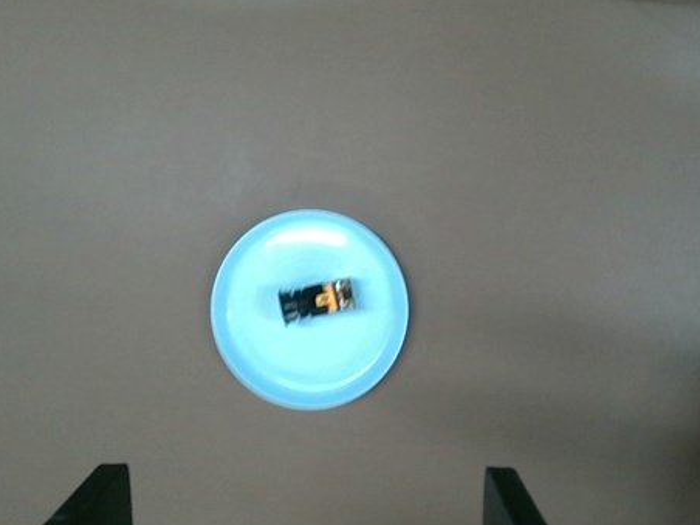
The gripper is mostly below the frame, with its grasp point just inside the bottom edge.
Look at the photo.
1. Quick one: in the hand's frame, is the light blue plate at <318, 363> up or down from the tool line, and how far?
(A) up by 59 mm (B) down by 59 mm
(B) down by 59 mm
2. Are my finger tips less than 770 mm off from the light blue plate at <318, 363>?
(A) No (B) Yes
(B) Yes
